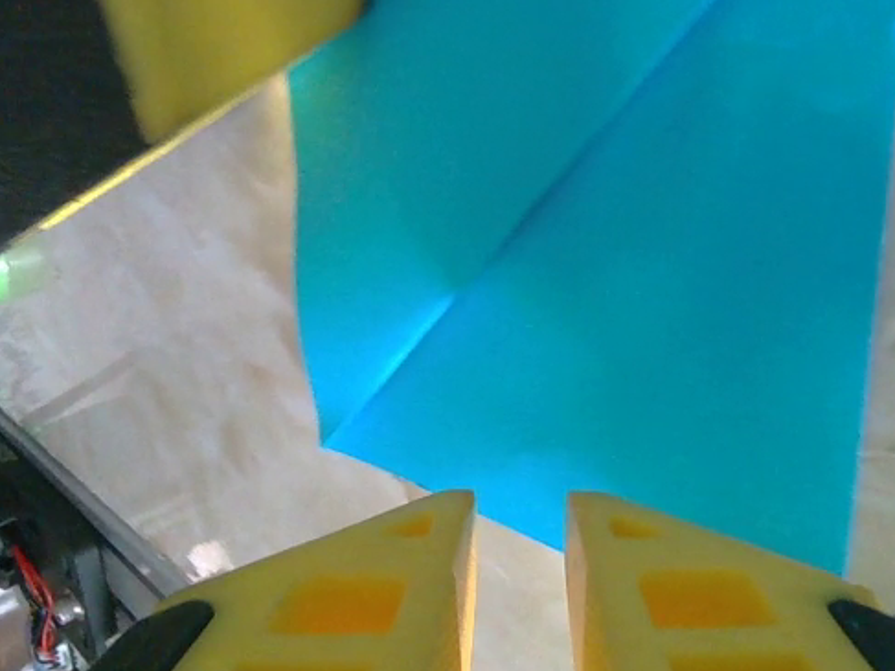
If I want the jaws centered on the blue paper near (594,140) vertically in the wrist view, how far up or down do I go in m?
0.046 up
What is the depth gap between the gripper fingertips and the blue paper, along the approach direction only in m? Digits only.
0.018
